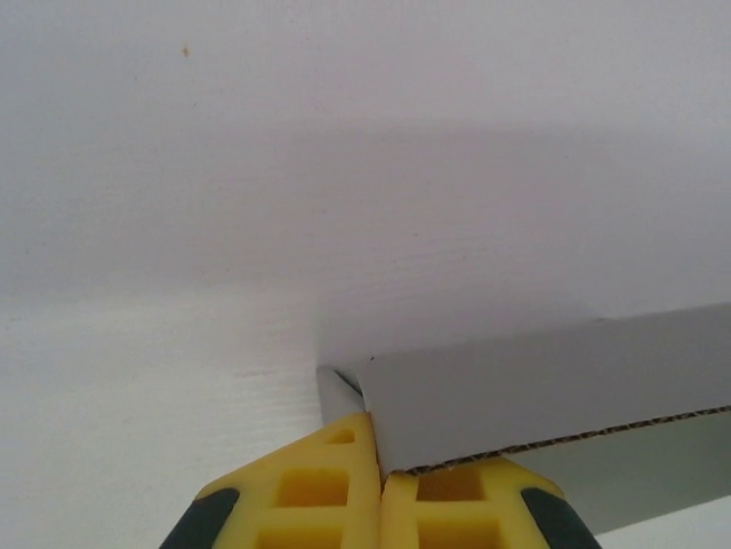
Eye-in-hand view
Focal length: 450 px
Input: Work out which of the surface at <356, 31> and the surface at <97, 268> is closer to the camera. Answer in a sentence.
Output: Pretty sure it's the surface at <97, 268>.
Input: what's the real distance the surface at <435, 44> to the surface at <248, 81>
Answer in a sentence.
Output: My estimate is 3.7 inches.
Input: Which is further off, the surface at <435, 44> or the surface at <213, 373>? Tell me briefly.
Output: Farther: the surface at <435, 44>
